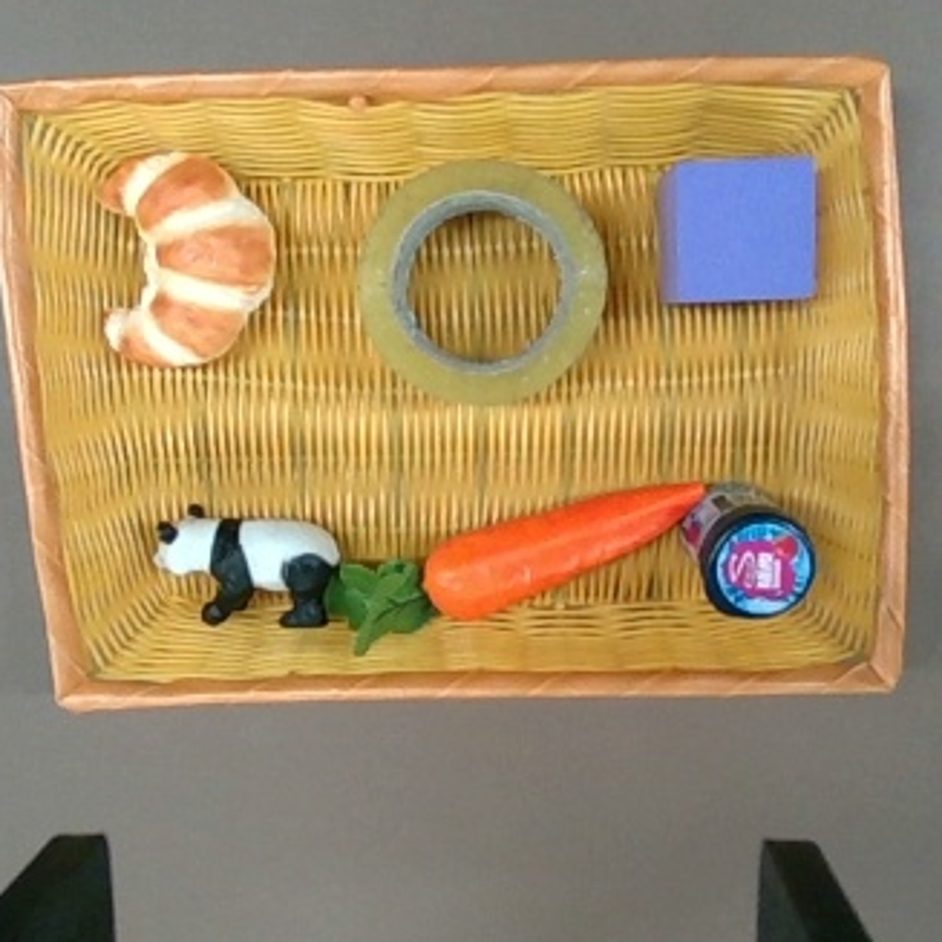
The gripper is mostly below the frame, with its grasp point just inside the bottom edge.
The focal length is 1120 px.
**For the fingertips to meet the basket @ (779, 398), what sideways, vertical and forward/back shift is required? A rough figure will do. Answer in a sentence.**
The basket is 146 millimetres right, 70 millimetres up and 398 millimetres forward.

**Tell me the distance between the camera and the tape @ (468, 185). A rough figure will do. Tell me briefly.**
Roughly 495 millimetres from the viewpoint.

